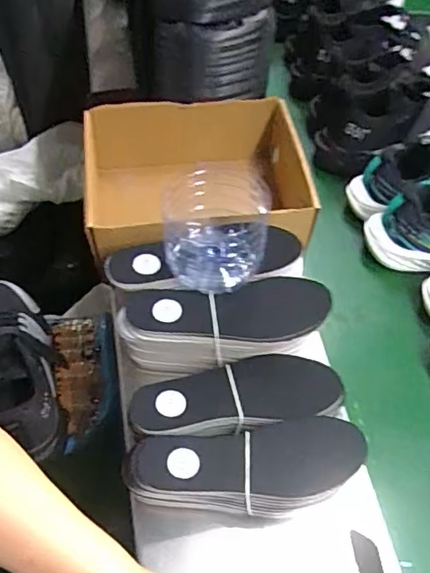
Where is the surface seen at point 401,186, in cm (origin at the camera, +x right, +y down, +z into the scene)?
(25.0, -13.3, 71.6)

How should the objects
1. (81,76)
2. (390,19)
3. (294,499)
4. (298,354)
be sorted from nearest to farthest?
(294,499) → (298,354) → (390,19) → (81,76)

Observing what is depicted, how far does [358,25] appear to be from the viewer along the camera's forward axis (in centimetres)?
88.9

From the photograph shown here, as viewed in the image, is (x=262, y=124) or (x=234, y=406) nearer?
(x=234, y=406)

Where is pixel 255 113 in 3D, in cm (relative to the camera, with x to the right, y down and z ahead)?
(5.7, -24.0, 75.6)

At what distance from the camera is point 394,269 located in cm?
71.9

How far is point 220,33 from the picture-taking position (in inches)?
28.43

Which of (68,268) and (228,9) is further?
(68,268)

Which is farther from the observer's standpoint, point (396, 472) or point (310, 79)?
point (310, 79)

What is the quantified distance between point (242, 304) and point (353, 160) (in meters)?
0.39

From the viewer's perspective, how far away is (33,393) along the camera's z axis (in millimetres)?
629

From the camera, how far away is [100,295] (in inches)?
43.33

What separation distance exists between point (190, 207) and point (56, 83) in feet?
2.63

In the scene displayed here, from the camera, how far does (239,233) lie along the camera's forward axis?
1.987ft

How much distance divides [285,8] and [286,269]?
2.164 ft

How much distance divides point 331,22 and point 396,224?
0.44 meters

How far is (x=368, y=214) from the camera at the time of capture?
749 mm

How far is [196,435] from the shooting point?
0.50m

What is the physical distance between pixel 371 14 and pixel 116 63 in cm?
53.6

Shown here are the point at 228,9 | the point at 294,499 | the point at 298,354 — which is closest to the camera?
the point at 294,499

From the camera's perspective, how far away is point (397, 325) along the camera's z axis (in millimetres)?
671

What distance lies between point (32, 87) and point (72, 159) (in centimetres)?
25.3

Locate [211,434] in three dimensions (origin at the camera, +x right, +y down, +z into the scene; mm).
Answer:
(-4, 143, 500)
